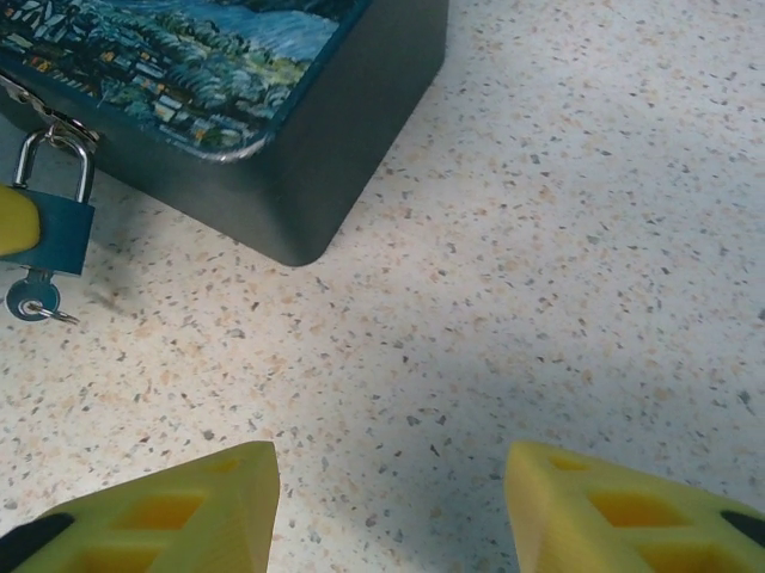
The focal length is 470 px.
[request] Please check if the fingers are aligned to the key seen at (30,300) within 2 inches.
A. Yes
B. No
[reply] B
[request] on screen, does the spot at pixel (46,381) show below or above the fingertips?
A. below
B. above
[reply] B
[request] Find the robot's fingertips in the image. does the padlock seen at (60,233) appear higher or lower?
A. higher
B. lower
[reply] A
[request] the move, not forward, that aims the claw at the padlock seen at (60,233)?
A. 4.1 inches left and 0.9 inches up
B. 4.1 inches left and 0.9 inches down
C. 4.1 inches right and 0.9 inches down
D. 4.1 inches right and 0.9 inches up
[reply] A
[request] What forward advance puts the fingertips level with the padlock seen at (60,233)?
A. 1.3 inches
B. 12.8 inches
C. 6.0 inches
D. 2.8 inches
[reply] D
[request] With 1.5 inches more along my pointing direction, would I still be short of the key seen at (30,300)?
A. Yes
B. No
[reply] A
